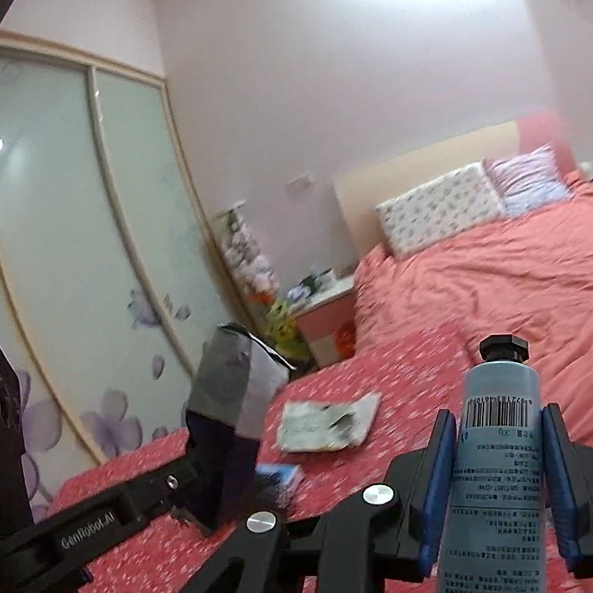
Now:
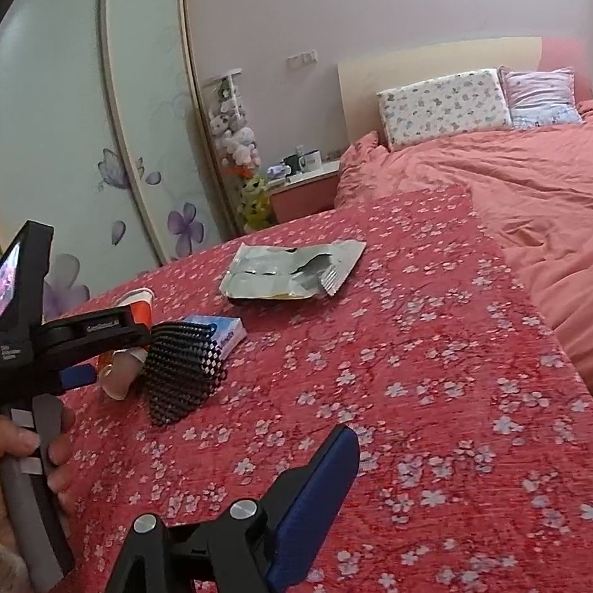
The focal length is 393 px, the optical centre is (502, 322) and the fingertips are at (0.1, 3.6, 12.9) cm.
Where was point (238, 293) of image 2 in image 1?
[292, 447]
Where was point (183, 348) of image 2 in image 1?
[260, 491]
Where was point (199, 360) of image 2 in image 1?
[274, 499]
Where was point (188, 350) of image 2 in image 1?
[264, 492]
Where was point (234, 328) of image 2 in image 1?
[294, 474]
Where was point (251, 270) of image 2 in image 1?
[298, 428]
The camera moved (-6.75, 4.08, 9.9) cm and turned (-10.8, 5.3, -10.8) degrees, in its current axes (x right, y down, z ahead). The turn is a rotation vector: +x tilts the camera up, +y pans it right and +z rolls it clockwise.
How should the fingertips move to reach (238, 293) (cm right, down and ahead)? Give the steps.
In image 1: (292, 447)
Lens distortion: too large to triangulate
Depth by eye ≈ 25.5 cm
Right of the camera ≈ -20.5 cm
Down from the camera ≈ -2.2 cm
From the fingertips = (right, down, depth) − fingertips = (-20.5, -2.2, 25.5) − (0.1, 3.6, 12.9) = (-20.6, -5.8, 12.6) cm
Between the fingers? no
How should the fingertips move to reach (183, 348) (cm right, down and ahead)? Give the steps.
In image 1: (260, 491)
Lens distortion: too large to triangulate
Depth by eye ≈ 20.7 cm
Right of the camera ≈ -22.3 cm
Down from the camera ≈ 1.9 cm
From the fingertips = (right, down, depth) − fingertips = (-22.3, 1.9, 20.7) − (0.1, 3.6, 12.9) = (-22.4, -1.7, 7.8) cm
Between the fingers? no
